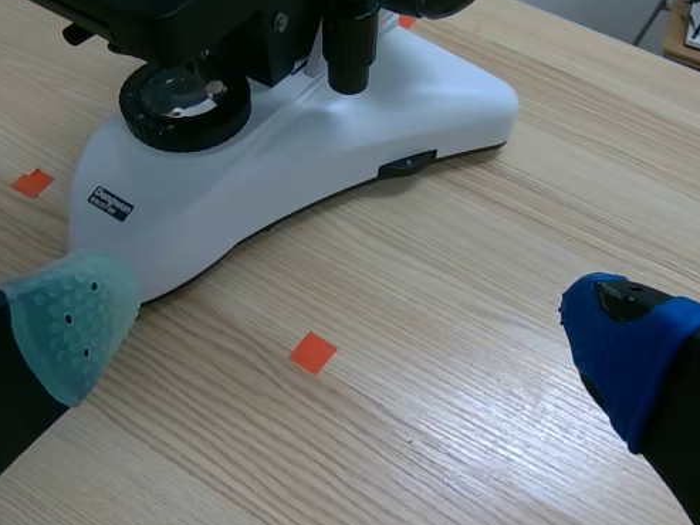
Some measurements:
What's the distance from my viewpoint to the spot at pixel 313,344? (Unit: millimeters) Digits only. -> 307
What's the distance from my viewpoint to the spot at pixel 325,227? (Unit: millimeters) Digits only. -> 352
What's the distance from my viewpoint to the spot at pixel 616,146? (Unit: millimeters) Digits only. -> 405
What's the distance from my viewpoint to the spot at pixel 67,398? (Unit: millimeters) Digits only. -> 104
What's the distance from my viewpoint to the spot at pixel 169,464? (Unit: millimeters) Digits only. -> 270
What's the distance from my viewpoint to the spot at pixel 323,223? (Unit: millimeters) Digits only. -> 354
